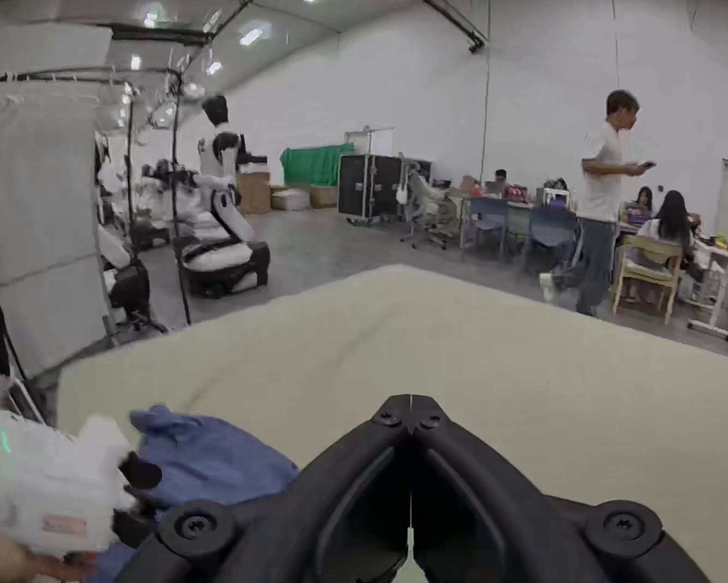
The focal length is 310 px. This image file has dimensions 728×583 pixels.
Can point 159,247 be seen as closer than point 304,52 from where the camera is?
Yes

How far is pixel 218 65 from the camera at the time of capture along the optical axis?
7.84 m

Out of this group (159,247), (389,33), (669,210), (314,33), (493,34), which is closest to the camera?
(669,210)

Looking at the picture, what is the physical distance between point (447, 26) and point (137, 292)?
7.69m

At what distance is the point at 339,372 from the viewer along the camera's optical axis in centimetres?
72.3

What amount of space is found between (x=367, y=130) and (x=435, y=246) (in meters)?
5.08

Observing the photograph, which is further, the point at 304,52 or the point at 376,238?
the point at 304,52

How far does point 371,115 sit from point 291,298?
25.611ft

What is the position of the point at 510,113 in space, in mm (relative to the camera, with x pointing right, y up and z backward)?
(2792, 3495, -4966)

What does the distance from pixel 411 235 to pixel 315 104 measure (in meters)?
6.52

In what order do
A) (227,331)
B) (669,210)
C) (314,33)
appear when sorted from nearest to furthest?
(227,331)
(669,210)
(314,33)

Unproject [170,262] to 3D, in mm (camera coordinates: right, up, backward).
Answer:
(-2406, 313, -3407)

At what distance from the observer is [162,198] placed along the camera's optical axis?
3.75m

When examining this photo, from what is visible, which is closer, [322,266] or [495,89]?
[322,266]

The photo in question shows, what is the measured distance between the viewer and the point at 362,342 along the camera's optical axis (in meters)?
0.85

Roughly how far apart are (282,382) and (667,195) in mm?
2850

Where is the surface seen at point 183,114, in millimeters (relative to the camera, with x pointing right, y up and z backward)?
(-5855, 5268, -7690)

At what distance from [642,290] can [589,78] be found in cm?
425.6

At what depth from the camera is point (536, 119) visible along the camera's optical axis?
15.237 feet

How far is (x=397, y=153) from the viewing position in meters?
7.15

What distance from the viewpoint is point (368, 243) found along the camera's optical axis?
432.6cm

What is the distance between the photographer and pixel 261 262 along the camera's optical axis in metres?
2.50

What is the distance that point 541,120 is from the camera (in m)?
4.59
